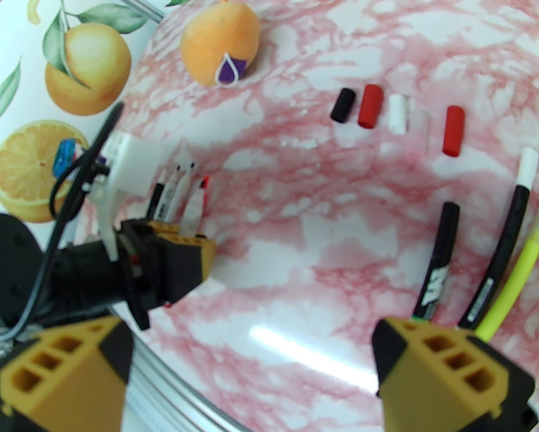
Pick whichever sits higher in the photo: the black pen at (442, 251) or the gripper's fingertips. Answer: The black pen at (442, 251)
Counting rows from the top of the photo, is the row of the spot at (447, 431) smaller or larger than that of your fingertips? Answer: Larger
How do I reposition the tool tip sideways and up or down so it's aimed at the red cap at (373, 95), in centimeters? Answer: Right: 9.8 centimetres, up: 7.0 centimetres
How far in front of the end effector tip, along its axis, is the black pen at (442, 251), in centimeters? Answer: 6.1 centimetres
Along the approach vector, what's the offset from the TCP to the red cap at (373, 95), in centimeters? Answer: 16.6 centimetres
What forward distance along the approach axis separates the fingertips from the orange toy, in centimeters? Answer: 25.2 centimetres
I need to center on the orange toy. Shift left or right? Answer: Left
